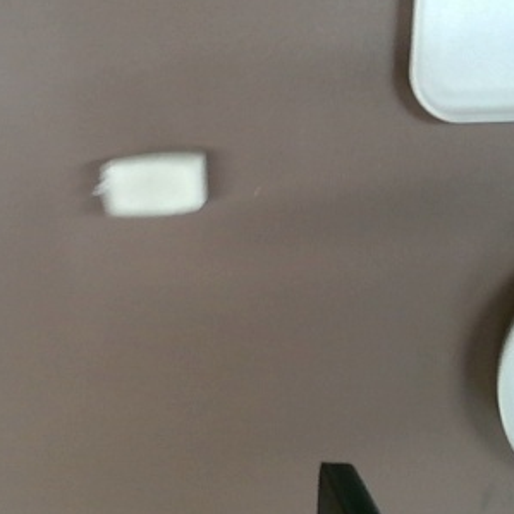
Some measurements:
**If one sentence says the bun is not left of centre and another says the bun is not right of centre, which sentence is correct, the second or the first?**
the second

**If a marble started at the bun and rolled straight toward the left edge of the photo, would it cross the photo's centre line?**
no

